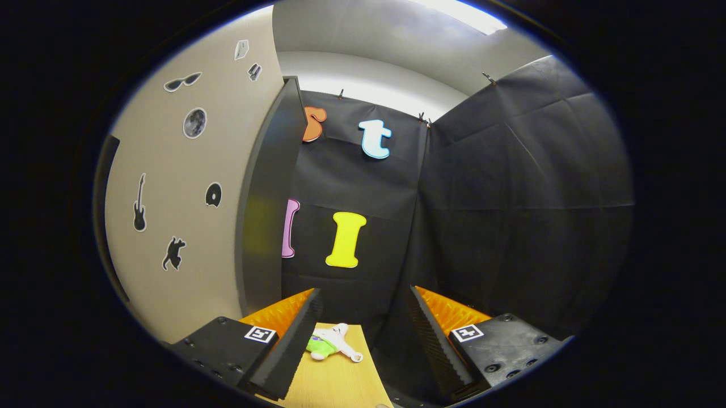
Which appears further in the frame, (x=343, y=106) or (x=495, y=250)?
(x=343, y=106)

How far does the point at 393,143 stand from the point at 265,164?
0.75 m

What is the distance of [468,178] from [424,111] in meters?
0.75

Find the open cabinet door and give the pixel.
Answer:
[186,187]

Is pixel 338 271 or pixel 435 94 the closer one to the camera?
pixel 338 271

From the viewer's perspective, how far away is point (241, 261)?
29.0 centimetres

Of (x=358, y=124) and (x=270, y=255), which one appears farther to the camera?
(x=358, y=124)

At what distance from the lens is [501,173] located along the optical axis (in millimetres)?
497

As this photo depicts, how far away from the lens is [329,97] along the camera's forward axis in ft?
2.76

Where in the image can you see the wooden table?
(334,379)

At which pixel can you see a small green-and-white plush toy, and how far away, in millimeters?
(332,344), 394 millimeters

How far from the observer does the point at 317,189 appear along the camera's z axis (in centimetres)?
82.2

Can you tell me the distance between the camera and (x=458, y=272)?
59.9 centimetres

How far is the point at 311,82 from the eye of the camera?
937 mm

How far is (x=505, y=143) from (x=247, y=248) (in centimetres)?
85.2

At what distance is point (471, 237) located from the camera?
1.934 ft

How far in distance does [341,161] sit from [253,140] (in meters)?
0.57

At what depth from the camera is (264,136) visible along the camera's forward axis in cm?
30.7

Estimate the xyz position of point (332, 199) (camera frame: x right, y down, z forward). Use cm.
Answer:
(-15.1, -4.4, 84.6)

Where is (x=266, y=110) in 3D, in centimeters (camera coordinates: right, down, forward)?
(-21.2, -24.1, 30.0)
